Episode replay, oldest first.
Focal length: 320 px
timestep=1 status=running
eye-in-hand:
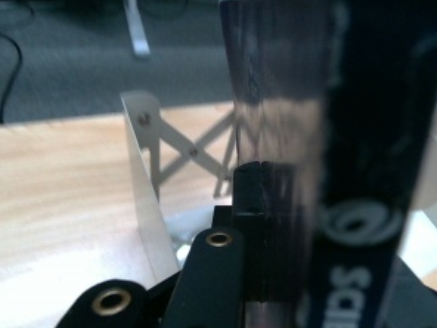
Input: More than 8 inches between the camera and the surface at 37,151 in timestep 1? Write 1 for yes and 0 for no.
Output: 1
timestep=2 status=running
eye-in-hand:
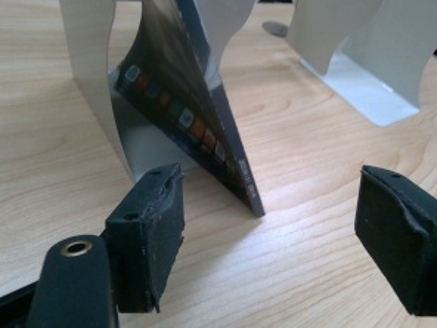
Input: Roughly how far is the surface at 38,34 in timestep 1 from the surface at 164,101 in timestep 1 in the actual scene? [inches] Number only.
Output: 25.7
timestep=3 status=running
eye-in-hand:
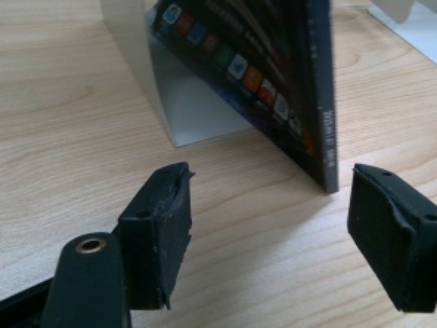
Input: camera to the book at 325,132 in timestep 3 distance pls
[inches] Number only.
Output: 4.8
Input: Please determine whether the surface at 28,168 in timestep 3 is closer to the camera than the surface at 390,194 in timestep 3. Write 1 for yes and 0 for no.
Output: 0
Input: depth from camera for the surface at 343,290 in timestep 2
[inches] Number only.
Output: 7.6
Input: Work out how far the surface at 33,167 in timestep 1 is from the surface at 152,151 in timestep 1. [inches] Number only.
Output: 7.0
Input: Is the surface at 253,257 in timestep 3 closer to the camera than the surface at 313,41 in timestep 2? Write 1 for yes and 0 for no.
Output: 1
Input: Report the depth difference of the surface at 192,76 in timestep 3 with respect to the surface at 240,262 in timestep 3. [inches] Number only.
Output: 3.0
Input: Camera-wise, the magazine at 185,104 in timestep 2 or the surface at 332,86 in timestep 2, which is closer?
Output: magazine at 185,104 in timestep 2
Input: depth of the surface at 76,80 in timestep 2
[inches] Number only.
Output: 11.2
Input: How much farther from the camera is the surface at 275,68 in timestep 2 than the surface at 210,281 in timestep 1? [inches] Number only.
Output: 12.1
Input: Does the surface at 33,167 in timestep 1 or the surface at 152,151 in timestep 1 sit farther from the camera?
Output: surface at 33,167 in timestep 1
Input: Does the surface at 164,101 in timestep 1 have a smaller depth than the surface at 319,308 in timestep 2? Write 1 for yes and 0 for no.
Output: 0
